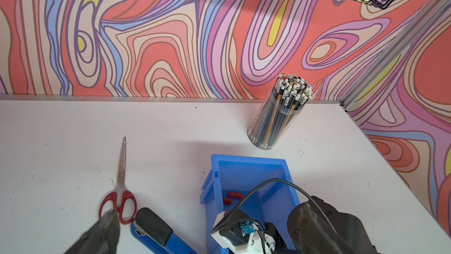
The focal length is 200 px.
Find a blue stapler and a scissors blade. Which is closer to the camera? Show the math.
Blue stapler: pixel (151, 231), depth ≈ 31.8 cm
Scissors blade: pixel (123, 148), depth ≈ 45.9 cm
Depths: 31.8 < 45.9
Answer: blue stapler
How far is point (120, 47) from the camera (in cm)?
48.6
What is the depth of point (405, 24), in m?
0.64
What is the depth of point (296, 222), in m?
0.25
